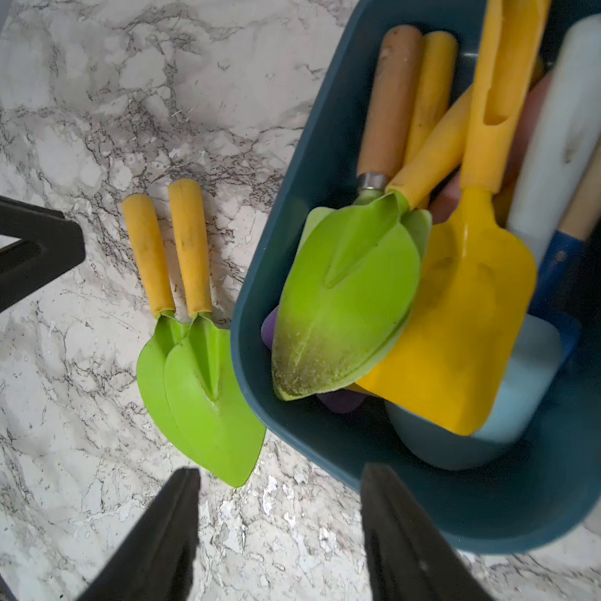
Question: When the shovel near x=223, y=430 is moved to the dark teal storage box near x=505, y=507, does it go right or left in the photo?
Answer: Right

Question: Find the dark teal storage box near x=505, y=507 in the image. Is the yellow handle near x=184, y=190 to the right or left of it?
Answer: Left

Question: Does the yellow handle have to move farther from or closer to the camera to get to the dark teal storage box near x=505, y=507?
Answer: Closer

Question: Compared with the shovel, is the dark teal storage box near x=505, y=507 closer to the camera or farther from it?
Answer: Closer

